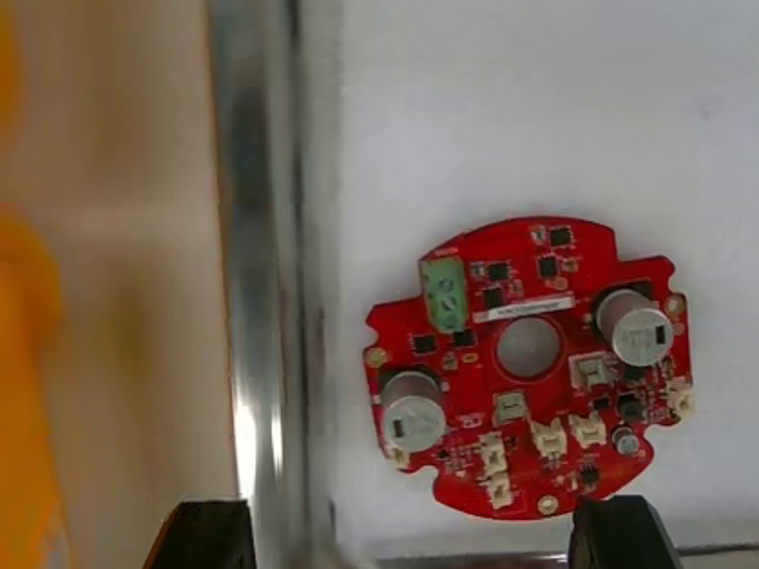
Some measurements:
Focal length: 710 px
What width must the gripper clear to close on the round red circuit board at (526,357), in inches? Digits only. 3.6
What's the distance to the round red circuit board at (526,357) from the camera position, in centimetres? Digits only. 19.8
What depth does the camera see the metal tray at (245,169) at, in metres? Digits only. 0.155
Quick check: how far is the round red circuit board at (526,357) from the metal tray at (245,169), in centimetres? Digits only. 9.5
